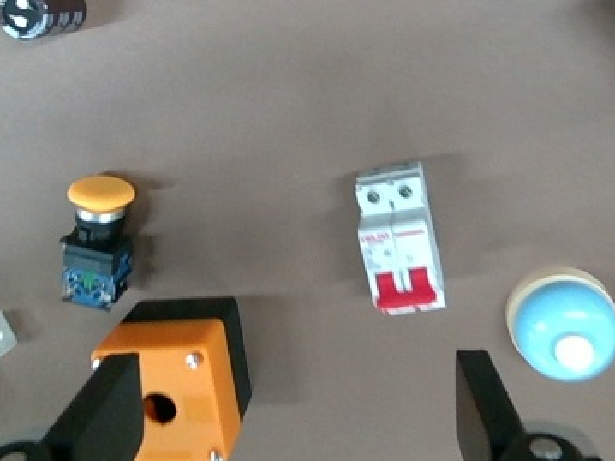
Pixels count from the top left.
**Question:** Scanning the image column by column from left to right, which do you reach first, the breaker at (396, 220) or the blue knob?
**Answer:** the breaker

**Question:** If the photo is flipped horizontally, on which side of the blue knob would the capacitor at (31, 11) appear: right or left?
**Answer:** right

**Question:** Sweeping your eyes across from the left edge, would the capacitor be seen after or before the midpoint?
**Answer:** before

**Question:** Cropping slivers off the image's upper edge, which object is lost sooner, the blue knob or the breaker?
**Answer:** the breaker

